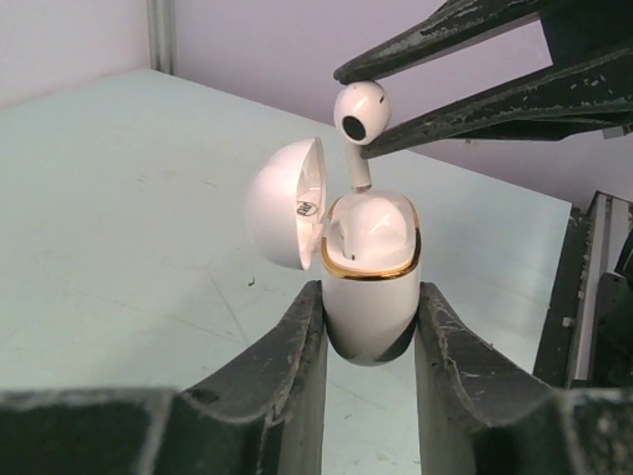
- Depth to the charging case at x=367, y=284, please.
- Estimated at 11.0 cm.
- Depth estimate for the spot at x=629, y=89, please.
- That's 11.3 cm.
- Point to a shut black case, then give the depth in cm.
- I don't see any shut black case in this image.
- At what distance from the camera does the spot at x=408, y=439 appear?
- Looks like 36.5 cm.
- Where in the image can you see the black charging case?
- I don't see the black charging case anywhere in the frame.
